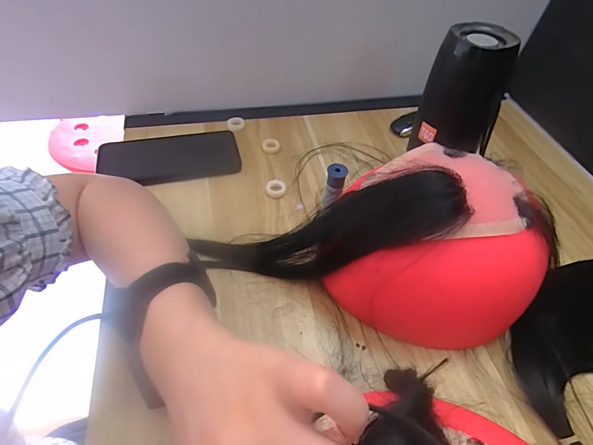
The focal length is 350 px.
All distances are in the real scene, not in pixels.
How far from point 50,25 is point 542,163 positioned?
59.5cm

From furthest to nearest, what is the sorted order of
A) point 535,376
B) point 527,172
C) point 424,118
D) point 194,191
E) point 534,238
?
point 527,172, point 194,191, point 424,118, point 535,376, point 534,238

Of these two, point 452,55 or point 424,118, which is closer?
point 452,55

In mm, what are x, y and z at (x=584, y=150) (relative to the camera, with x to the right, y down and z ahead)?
(457, -115, 542)

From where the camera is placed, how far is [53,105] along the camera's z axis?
0.47 metres

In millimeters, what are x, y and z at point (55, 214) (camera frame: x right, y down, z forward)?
(-178, -6, 267)

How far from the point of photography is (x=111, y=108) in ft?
1.58

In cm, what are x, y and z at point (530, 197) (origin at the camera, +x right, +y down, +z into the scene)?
(17.6, -1.9, 25.8)

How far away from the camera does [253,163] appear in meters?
0.45

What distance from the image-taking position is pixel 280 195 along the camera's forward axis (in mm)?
413

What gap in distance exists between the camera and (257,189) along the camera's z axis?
1.362 ft

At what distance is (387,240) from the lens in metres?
0.26

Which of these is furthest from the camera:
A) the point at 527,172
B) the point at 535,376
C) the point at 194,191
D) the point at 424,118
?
the point at 527,172

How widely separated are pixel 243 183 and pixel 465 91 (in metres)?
0.25

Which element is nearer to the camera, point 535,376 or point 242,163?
point 535,376

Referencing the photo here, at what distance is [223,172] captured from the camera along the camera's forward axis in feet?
1.43

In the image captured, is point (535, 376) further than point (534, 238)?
Yes

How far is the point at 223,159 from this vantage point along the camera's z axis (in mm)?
450

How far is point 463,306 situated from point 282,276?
0.16 metres

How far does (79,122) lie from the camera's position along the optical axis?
37.32 inches

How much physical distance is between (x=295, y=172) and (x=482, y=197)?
9.33 inches

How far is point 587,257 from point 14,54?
2.177 feet

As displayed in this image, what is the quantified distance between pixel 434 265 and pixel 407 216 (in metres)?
0.04
